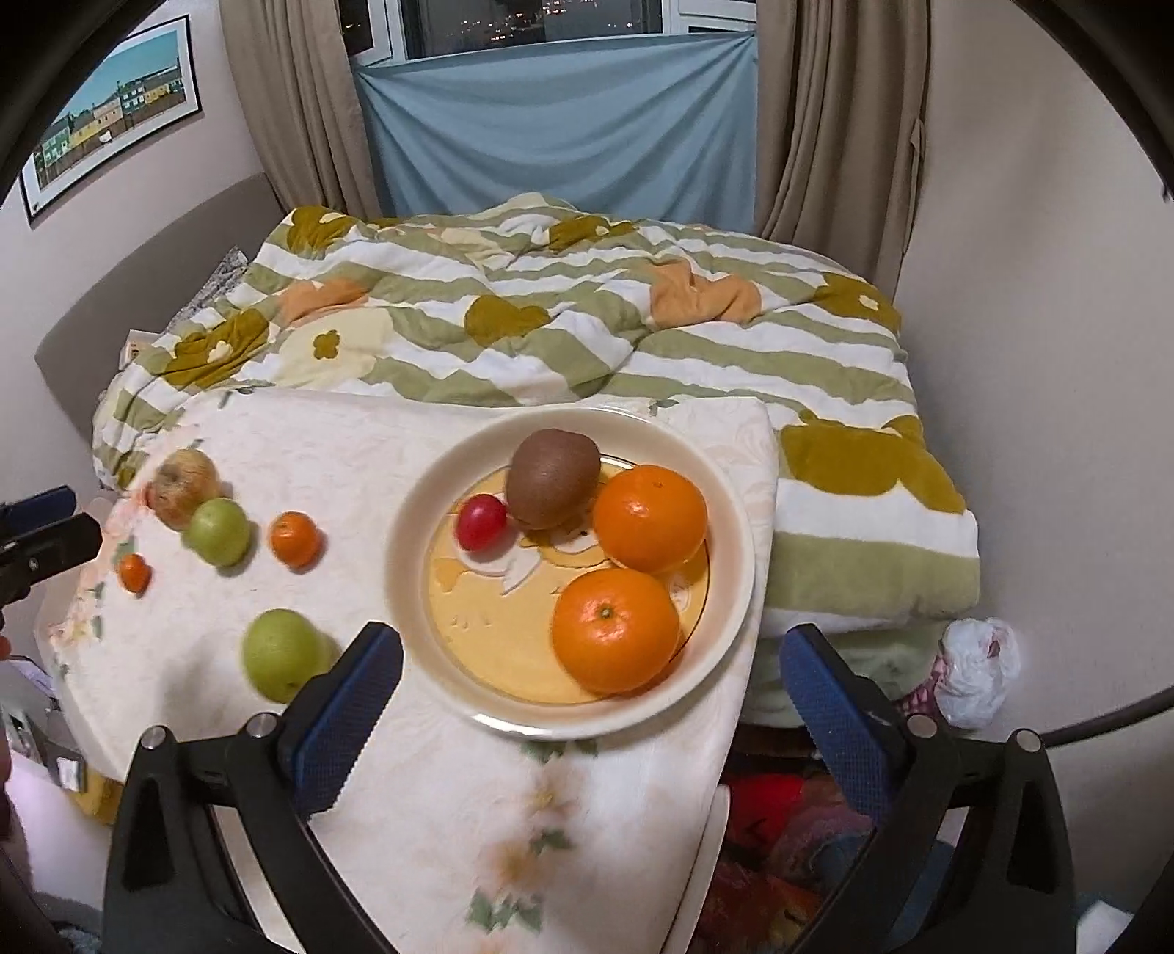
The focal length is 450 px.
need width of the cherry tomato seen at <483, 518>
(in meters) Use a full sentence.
The estimated width of the cherry tomato seen at <483, 518> is 0.034 m.

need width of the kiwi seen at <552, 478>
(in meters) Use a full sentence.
The estimated width of the kiwi seen at <552, 478> is 0.050 m.

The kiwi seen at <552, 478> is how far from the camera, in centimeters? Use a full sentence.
The kiwi seen at <552, 478> sits 24.2 cm from the camera.

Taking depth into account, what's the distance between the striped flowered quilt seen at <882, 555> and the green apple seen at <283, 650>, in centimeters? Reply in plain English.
Straight-line distance, the striped flowered quilt seen at <882, 555> to the green apple seen at <283, 650>: 47.2 cm.

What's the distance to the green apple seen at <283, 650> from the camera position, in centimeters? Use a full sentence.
Measured from the camera, the green apple seen at <283, 650> is 18.4 cm away.

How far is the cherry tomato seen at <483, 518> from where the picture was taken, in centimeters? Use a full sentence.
Measured from the camera, the cherry tomato seen at <483, 518> is 24.4 cm away.

